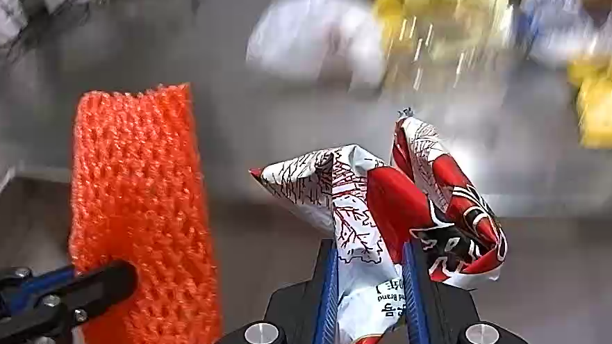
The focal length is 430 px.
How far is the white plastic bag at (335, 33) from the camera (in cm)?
36.7
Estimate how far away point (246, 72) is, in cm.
41.6
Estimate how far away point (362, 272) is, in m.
0.122
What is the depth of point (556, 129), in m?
0.322
